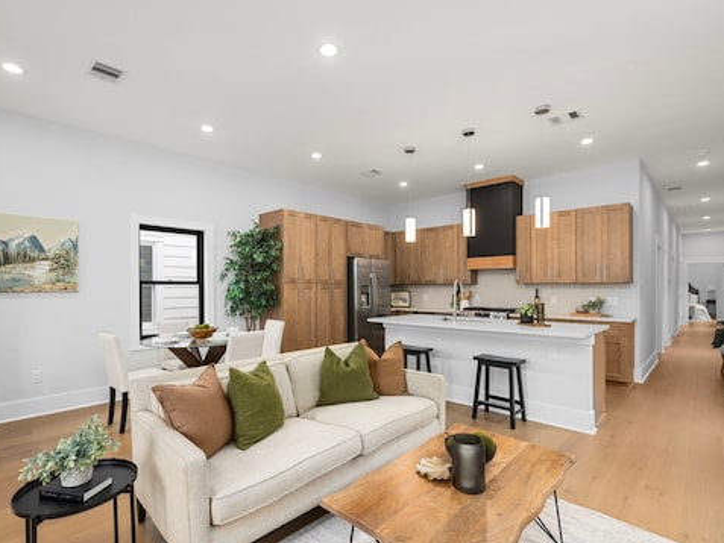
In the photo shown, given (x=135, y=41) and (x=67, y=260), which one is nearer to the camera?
(x=135, y=41)

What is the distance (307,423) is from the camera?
8.18 ft

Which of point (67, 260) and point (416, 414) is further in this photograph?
point (67, 260)

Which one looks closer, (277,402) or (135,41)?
(277,402)

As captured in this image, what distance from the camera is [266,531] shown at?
188 cm

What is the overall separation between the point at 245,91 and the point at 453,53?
5.72 ft

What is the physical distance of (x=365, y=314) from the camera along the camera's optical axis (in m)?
6.78

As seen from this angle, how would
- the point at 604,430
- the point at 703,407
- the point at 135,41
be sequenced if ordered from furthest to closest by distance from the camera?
the point at 703,407 → the point at 604,430 → the point at 135,41

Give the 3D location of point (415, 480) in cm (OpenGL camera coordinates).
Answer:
(24, -94, -184)

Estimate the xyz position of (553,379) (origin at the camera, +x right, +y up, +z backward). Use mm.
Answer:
(1777, -1019, -3890)

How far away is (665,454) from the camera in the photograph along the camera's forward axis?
3.24m

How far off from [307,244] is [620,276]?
419 cm

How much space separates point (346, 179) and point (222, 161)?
6.35 feet

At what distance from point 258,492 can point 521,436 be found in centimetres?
260

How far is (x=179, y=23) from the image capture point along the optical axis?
2.65 meters

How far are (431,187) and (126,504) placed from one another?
6.08 meters

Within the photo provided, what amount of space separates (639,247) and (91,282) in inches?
268

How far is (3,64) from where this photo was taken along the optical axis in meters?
3.07

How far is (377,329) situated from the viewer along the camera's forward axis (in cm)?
706

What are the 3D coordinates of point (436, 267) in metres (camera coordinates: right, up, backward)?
(1.32, 0.06, -7.46)

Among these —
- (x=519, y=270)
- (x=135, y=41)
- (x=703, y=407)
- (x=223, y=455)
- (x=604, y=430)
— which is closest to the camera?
(x=223, y=455)

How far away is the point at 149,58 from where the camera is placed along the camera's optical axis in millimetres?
3029

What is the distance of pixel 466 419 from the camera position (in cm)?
399
